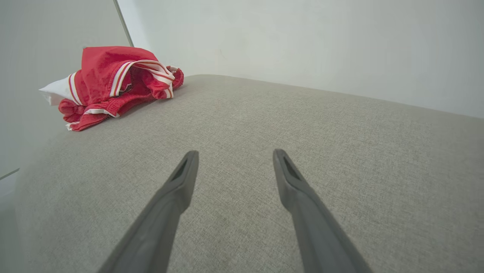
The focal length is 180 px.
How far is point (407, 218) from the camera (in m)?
0.128
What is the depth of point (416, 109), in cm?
25.3
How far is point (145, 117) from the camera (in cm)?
32.2
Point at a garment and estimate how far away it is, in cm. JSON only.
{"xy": [114, 83], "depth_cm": 31.9}
